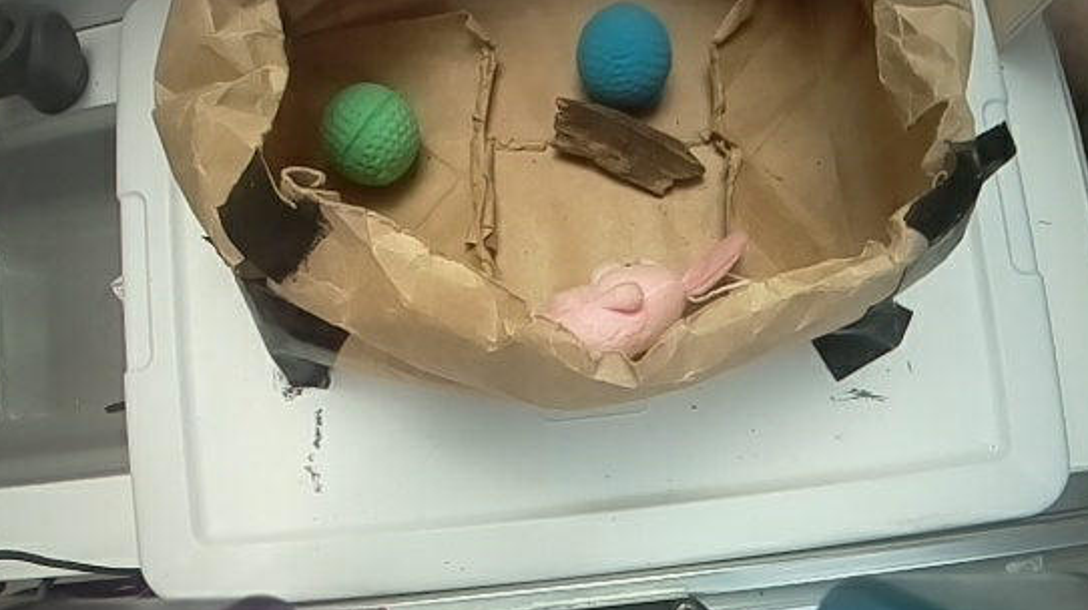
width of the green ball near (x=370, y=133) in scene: 38mm
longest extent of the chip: 68mm
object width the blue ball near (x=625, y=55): 39mm
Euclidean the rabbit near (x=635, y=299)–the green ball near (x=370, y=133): 123mm
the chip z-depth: 281mm
